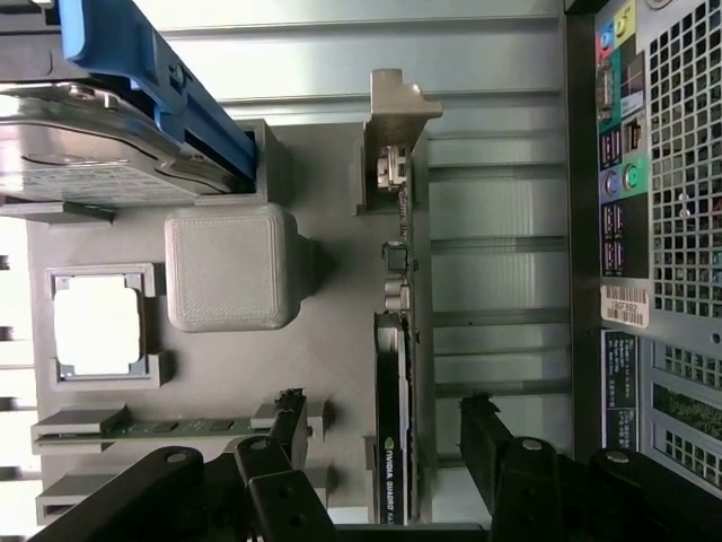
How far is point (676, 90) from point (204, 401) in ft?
0.851

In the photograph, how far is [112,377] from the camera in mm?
231

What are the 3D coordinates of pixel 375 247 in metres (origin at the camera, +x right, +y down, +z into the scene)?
(0.008, -0.015, 0.239)

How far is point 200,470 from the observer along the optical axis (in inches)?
3.89

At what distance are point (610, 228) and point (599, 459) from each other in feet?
0.494

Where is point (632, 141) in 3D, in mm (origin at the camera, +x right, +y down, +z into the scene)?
(122, -60, 197)

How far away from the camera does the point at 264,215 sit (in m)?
0.098

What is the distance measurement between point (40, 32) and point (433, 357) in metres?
0.207

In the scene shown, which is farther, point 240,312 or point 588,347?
point 588,347

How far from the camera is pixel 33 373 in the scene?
25.0 cm

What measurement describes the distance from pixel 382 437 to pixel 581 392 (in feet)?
0.407

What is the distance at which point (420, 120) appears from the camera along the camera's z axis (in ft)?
0.407

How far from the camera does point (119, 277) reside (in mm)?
226

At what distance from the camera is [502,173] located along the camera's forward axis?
0.241m

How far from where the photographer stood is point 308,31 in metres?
0.241

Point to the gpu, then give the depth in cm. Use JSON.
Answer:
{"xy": [393, 452], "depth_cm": 16.6}

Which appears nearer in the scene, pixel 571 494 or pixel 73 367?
pixel 571 494

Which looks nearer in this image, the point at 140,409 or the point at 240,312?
the point at 240,312
